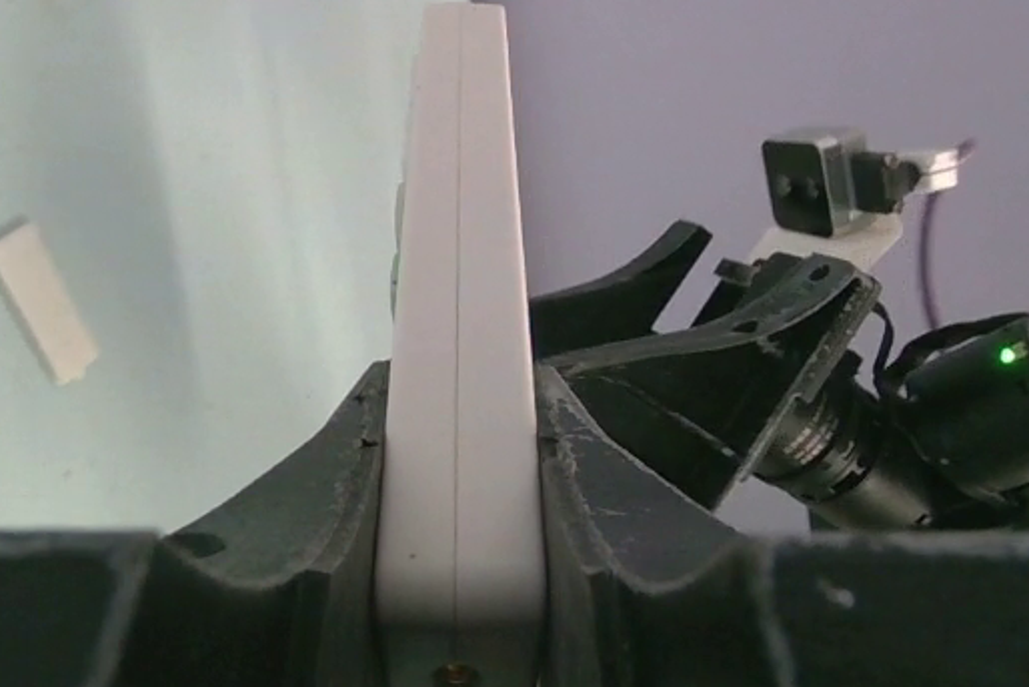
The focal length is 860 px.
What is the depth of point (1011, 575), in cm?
3.3
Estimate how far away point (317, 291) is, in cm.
53.4
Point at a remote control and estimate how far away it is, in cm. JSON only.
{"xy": [463, 291], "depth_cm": 12.8}
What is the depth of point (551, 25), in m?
0.92
